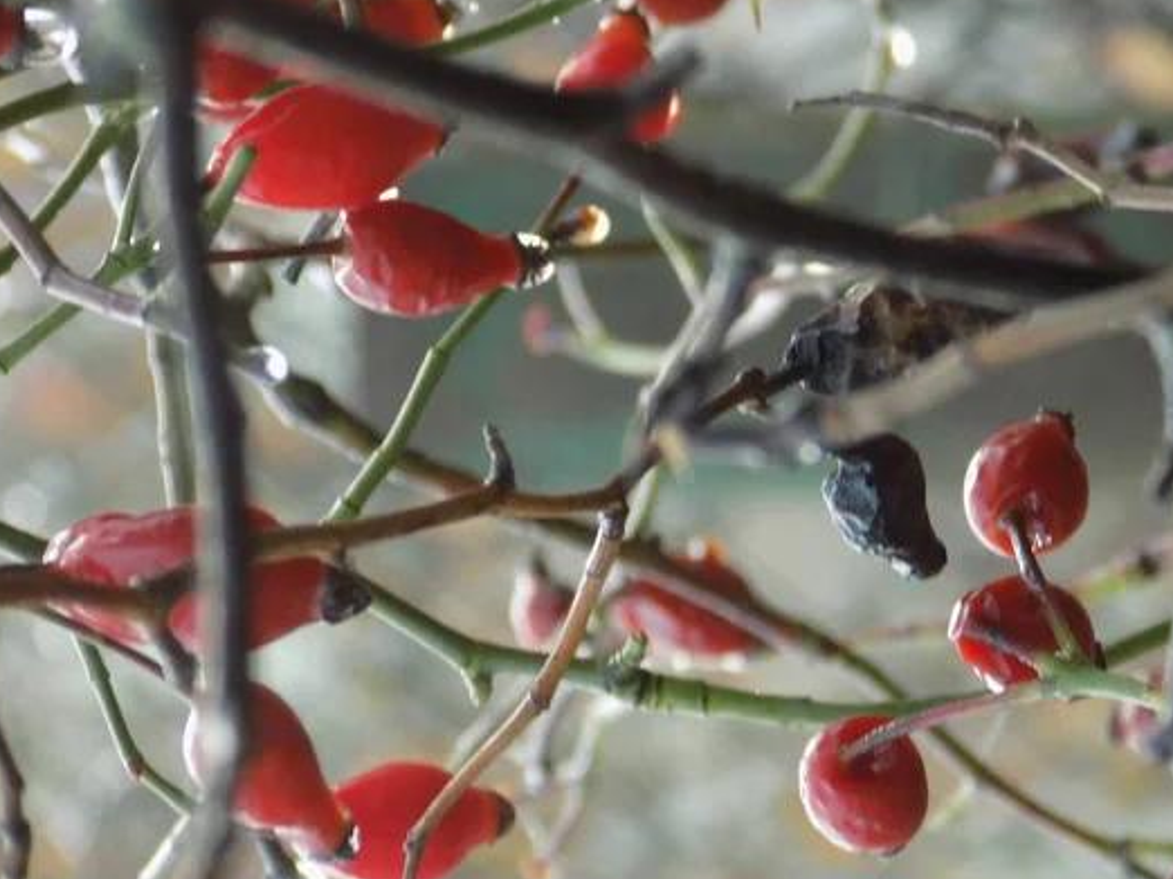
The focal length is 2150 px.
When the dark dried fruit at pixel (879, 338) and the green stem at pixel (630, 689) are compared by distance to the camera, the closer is the dark dried fruit.
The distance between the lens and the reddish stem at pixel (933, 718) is 21.8 cm.
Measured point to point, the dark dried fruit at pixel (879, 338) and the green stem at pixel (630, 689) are 5.7 cm apart.
